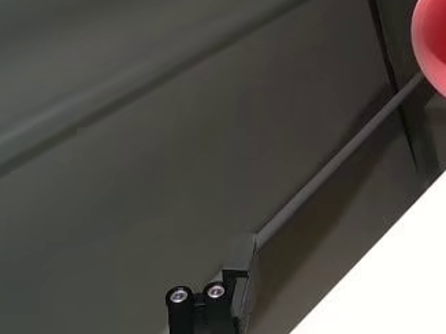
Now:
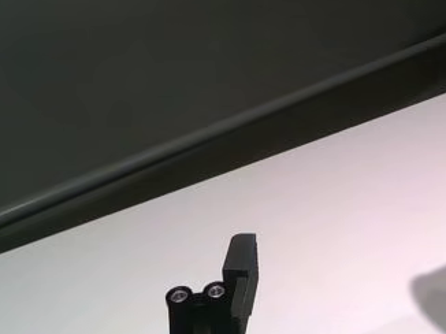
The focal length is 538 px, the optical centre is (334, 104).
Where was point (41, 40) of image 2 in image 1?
[1, 275]
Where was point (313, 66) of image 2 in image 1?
[274, 178]
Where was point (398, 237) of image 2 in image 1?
out of view
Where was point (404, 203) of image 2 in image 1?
out of view
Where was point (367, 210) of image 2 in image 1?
out of view
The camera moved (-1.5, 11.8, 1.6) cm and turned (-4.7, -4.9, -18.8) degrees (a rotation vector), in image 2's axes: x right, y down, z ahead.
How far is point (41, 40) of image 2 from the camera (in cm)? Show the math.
Match in image 1: (1, 275)
Lens distortion: too large to triangulate
Depth by eye ~ 77.5 cm
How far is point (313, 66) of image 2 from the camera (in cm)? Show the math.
Match in image 1: (274, 178)
Lens distortion: small
With the camera's turn undone = (274, 178) rotated by (4.7, 4.9, 18.8) degrees = (307, 118)
Parallax in y = 118 - 66 = 52 px
Pixels from centre = 118 - 104 = 14 px
Depth = (focal length * move down - pixels from centre * move ahead) / parallax = (538 * 11.8 - 14 * 1.6) / 52 = (6348.4 - 22.4) / 52 = 6326 / 52 = 121.7 cm
